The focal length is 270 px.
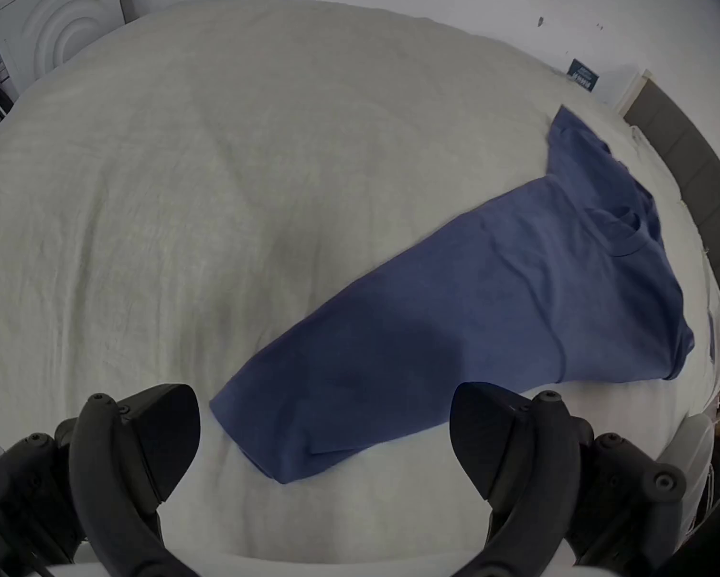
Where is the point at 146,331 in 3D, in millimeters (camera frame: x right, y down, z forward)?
(-121, 29, 122)

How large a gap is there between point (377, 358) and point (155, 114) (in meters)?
0.301

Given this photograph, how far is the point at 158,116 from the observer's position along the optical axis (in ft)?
0.586

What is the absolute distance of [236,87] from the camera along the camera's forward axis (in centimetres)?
21.1

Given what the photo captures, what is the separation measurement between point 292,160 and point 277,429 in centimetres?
18.2

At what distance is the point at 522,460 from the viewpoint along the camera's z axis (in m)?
0.056

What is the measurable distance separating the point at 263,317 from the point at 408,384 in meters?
0.086

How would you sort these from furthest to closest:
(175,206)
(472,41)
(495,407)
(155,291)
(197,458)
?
1. (472,41)
2. (175,206)
3. (155,291)
4. (197,458)
5. (495,407)

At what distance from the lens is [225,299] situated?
0.140m

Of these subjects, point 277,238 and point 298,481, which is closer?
point 298,481

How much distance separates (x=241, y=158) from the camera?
0.178 metres

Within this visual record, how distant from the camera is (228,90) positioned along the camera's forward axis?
20.7cm

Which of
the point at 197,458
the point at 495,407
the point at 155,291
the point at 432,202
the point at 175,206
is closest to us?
the point at 495,407

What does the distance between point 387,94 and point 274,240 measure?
0.726 ft

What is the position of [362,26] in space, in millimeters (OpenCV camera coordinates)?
(27, -525, 375)

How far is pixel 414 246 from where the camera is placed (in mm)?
173

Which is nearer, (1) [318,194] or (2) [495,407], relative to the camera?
(2) [495,407]

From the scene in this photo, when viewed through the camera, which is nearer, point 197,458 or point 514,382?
point 197,458

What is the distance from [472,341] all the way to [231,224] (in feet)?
0.549

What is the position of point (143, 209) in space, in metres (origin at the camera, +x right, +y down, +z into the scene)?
(-0.155, -0.054, 0.146)

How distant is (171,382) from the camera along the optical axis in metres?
0.117

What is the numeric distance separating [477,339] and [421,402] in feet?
0.167

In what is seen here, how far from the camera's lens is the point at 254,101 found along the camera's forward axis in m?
0.206
